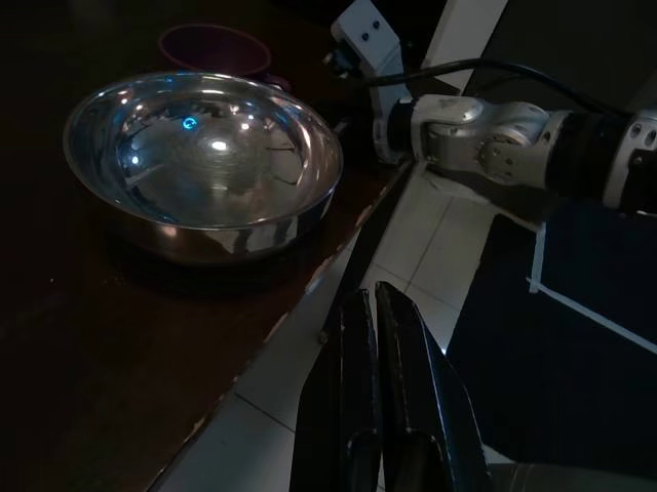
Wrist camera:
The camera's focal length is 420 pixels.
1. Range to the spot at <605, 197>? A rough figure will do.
In camera coordinates, the spot at <605, 197> has a depth of 29 centimeters.
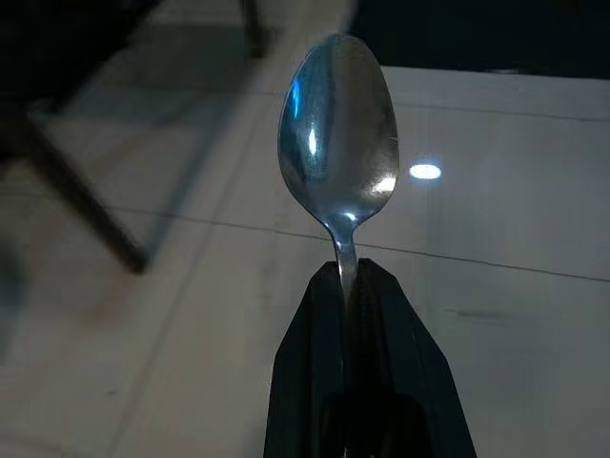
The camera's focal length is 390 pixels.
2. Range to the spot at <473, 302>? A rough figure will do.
In camera coordinates, the spot at <473, 302> has a depth of 82 centimeters.
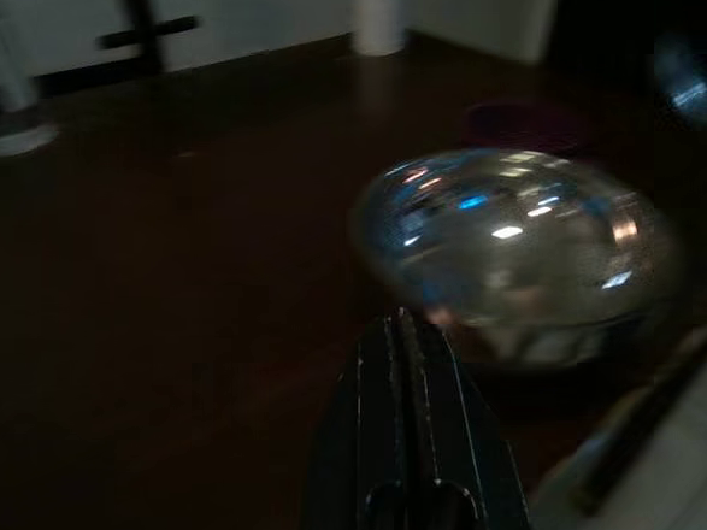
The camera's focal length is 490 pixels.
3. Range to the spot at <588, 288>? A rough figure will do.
In camera coordinates, the spot at <588, 288> has a depth of 25 centimeters.
